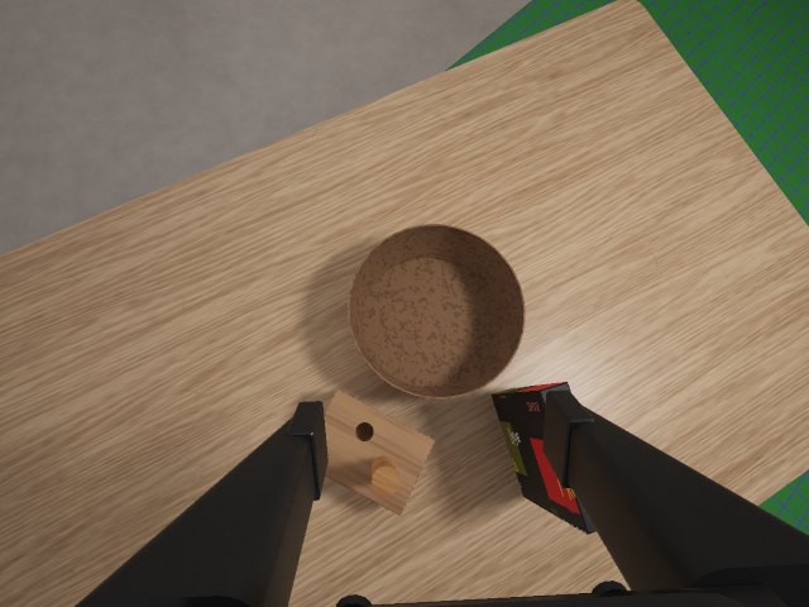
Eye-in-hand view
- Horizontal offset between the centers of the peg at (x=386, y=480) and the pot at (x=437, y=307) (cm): 9.7
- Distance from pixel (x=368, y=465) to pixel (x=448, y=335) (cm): 10.1
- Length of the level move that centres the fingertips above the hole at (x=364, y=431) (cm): 2.3
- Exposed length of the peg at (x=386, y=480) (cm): 4.2
